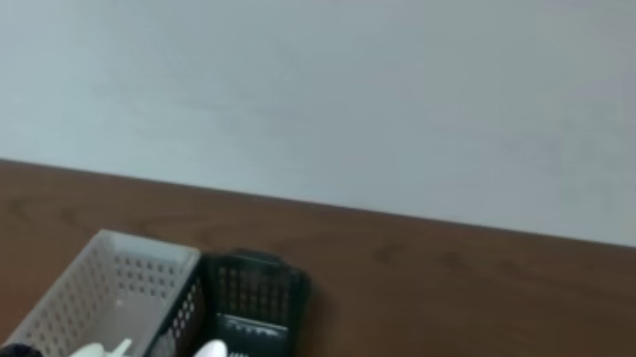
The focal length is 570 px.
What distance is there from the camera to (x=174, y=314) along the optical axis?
560mm

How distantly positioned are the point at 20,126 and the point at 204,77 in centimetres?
32.3

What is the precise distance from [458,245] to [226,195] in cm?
34.4

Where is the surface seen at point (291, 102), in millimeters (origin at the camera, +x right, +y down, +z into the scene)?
(-35, -99, 748)

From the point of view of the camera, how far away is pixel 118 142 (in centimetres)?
83.6

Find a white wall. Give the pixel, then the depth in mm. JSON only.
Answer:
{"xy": [314, 88], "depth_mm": 731}

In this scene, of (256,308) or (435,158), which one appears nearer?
(256,308)

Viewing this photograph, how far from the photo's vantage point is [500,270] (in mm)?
747

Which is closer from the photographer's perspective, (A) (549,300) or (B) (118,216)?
(A) (549,300)

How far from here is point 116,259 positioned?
641 mm

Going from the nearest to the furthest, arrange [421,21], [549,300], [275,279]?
1. [275,279]
2. [421,21]
3. [549,300]

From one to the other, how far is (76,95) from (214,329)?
403 millimetres

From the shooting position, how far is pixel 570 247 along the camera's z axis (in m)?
0.791

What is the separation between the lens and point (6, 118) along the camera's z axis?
0.849 m

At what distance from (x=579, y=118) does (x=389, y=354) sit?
14.38 inches

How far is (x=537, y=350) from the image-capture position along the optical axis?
25.23 inches

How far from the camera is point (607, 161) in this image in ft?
2.367

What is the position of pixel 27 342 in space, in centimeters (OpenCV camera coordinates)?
(-27.5, 15.5, 52.6)
